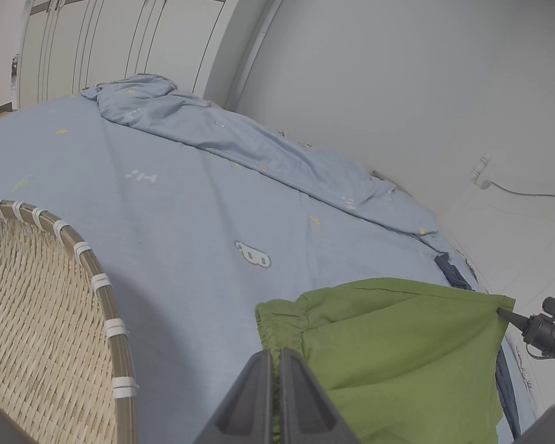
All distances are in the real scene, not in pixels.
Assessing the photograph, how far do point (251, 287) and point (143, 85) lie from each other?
0.753 m

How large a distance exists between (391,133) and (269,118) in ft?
2.932

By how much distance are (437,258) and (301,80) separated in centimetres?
128.3

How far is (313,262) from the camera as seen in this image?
0.971 ft

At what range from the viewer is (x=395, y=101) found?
1225 mm

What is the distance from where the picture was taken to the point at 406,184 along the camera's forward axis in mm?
1562

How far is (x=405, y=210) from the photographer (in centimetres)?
65.3

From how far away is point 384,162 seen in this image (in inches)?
58.25

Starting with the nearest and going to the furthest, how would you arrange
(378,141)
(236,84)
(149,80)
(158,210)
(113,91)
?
(158,210), (113,91), (149,80), (236,84), (378,141)

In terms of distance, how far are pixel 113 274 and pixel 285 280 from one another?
190 mm

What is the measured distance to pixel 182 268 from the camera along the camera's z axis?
0.638 feet

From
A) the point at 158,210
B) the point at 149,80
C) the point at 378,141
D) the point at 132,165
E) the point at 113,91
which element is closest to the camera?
the point at 158,210

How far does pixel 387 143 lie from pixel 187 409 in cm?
173.7

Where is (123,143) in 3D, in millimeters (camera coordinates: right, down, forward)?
(-309, -168, 342)

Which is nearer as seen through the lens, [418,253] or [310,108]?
[418,253]

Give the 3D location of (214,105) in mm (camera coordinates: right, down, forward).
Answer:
(-227, -432, 687)

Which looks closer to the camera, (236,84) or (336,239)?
(336,239)

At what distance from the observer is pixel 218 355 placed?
0.142m

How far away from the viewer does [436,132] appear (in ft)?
4.262

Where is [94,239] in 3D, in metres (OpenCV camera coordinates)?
(-0.195, 0.013, 0.170)

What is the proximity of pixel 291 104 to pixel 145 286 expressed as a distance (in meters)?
1.446

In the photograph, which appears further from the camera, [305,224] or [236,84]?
[236,84]

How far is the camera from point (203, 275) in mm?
199
